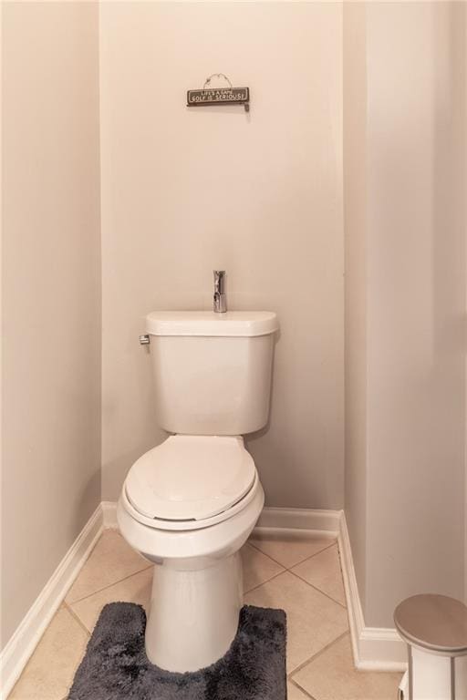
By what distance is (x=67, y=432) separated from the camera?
5.17ft

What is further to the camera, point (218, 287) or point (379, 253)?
point (218, 287)

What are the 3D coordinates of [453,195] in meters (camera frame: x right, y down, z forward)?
(0.47, -0.33, 1.11)

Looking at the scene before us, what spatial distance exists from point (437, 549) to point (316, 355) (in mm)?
772

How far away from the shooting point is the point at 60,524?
1530mm

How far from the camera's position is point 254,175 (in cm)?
176

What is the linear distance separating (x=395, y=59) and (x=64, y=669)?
62.5 inches

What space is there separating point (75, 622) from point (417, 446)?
102 centimetres

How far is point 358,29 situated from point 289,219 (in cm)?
60

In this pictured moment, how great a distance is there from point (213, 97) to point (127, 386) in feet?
3.40

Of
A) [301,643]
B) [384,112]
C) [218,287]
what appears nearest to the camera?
[384,112]

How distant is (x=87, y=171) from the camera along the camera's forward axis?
1709mm

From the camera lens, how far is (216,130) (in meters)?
1.76

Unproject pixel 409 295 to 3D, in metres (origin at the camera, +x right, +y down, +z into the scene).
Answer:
(0.39, -0.12, 1.14)

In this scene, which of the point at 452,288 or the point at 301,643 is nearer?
the point at 452,288

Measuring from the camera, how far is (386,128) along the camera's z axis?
1.12 metres

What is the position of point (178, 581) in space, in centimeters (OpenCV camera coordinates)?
(-13, 54, 121)

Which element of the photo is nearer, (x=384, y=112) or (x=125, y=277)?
(x=384, y=112)

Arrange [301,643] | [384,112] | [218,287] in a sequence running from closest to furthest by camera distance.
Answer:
1. [384,112]
2. [301,643]
3. [218,287]

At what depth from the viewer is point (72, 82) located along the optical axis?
5.19 ft

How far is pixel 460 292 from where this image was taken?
1.13 metres

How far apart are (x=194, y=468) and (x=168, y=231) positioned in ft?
2.88

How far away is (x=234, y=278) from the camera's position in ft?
5.90
